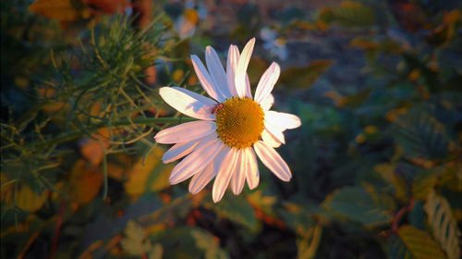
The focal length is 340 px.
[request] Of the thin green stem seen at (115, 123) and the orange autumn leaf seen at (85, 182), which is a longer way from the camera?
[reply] Farther: the orange autumn leaf
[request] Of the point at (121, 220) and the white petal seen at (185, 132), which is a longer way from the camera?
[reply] Farther: the point at (121, 220)
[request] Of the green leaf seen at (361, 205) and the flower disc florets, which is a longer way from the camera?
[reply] Farther: the green leaf
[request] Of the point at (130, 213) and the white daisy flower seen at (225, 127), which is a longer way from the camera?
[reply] Farther: the point at (130, 213)
